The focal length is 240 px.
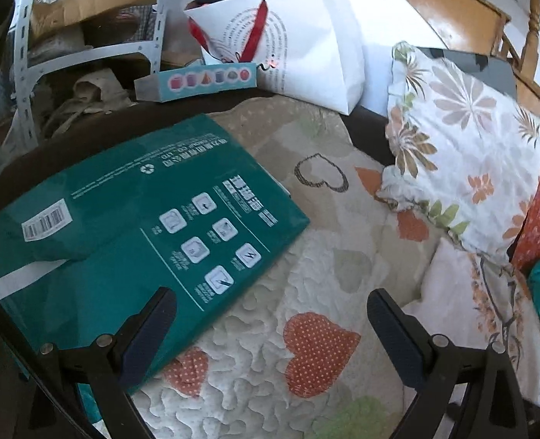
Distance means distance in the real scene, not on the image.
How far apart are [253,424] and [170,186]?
0.237m

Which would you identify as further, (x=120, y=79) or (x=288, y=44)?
(x=120, y=79)

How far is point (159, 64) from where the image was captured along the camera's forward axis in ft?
1.624

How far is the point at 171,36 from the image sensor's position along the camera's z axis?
460 mm

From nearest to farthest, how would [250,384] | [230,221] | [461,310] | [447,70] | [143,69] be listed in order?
[250,384], [230,221], [461,310], [447,70], [143,69]

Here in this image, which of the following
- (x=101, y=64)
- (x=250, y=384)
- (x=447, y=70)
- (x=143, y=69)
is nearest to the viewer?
(x=250, y=384)

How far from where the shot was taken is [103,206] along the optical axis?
17.8 centimetres

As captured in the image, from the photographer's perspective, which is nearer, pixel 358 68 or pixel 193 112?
pixel 193 112

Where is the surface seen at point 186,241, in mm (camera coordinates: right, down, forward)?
(-74, 19, 200)

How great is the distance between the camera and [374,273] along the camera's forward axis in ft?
0.968

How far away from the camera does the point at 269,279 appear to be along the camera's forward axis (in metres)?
0.252

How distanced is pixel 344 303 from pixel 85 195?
302 mm

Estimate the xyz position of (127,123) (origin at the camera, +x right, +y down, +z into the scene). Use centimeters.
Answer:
(-21.6, -14.6, 29.2)

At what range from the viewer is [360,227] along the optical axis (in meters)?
0.352

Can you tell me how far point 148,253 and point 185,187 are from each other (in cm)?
8.0

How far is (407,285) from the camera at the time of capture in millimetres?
298

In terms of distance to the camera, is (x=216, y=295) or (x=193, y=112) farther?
(x=193, y=112)

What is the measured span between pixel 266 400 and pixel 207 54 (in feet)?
2.162

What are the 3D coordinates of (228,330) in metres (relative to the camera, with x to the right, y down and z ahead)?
(-0.039, 0.103, 0.201)

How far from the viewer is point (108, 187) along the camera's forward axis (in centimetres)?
19.0

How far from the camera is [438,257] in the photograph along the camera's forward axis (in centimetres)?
34.3

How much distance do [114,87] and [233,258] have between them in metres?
0.591

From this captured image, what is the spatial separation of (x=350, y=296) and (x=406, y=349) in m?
0.212
